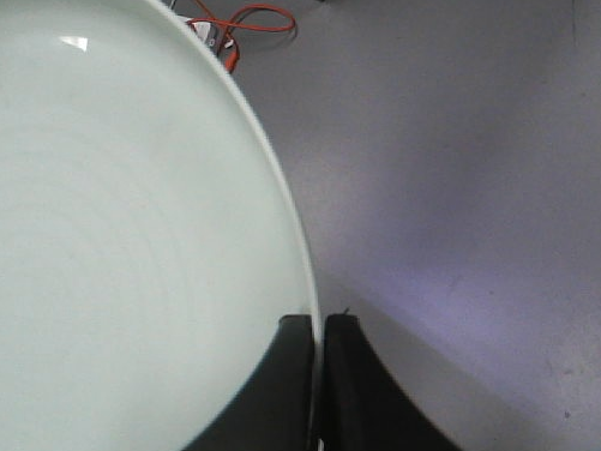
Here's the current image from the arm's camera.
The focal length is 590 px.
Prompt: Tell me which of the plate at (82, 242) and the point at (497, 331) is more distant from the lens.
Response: point at (497, 331)

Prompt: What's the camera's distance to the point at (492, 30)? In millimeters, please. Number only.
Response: 1204

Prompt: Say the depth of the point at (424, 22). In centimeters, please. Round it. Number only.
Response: 127

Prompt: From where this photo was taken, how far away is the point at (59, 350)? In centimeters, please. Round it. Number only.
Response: 15

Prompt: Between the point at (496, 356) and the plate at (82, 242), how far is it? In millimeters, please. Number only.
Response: 999

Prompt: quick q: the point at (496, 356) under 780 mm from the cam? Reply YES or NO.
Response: NO

